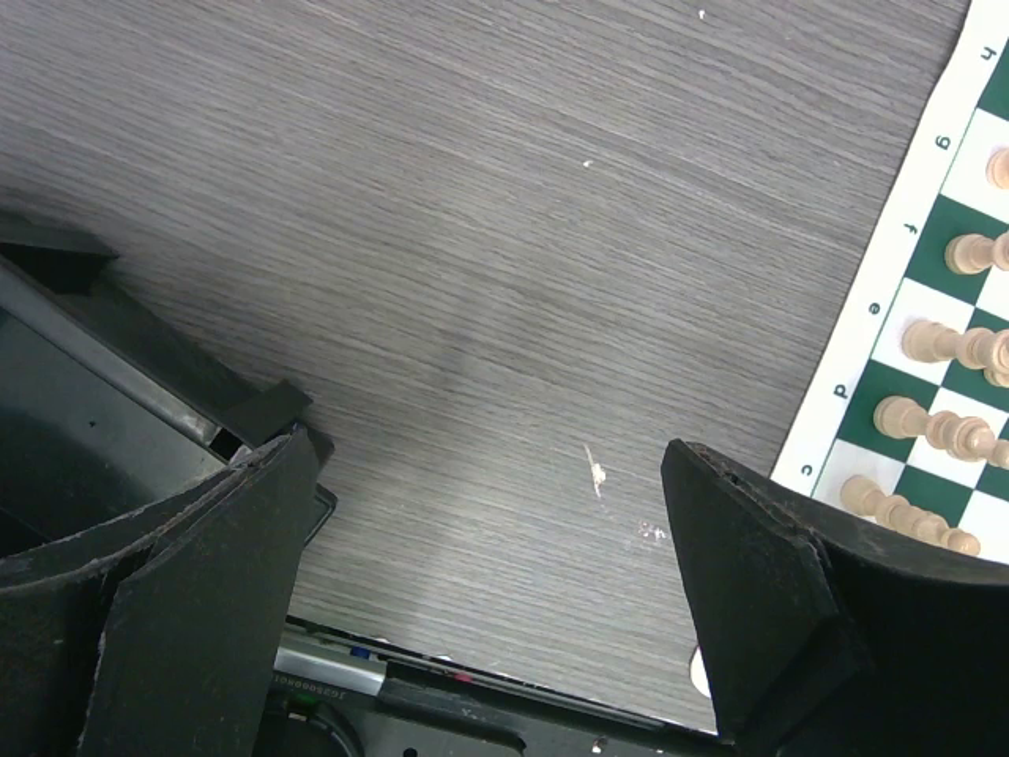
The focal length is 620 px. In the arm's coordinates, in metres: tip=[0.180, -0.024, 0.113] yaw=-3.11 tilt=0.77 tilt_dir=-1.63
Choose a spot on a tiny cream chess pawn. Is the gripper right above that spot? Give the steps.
Tiny cream chess pawn: pixel (971, 253)
Spot straight below the gripper: (472, 399)
Offset right in the image ≈ 0.203 m
Offset up in the image ≈ 0.060 m
Image right, in the arm's axes = (cos(yaw), sin(yaw)) = (cos(-3.11), sin(-3.11)) = (-1.000, -0.032)
Image up, in the arm's axes = (-sin(yaw), cos(yaw)) = (0.032, -1.000)
Move = offset right * image right + offset up * image up = 0.203 * (-1.000, -0.032) + 0.060 * (0.032, -1.000) = (-0.201, -0.066) m
Goal = tip + move = (0.180, -0.024) + (-0.201, -0.066) = (-0.021, -0.090) m
Distance to move = sqrt((-0.201)^2 + (-0.066)^2) = 0.212 m
Lined up (within 0.02 m)? 0.212 >= 0.02, so no
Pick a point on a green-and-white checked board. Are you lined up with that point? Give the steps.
Green-and-white checked board: pixel (943, 197)
Spot straight below the gripper: (472, 399)
Offset right in the image ≈ 0.198 m
Offset up in the image ≈ 0.084 m
Image right, in the arm's axes = (cos(yaw), sin(yaw)) = (cos(-3.11), sin(-3.11)) = (-1.000, -0.032)
Image up, in the arm's axes = (-sin(yaw), cos(yaw)) = (0.032, -1.000)
Move = offset right * image right + offset up * image up = 0.198 * (-1.000, -0.032) + 0.084 * (0.032, -1.000) = (-0.195, -0.090) m
Goal = tip + move = (0.180, -0.024) + (-0.195, -0.090) = (-0.015, -0.114) m
Distance to move = sqrt((-0.195)^2 + (-0.090)^2) = 0.215 m
Lined up (within 0.02 m)? 0.215 >= 0.02, so no
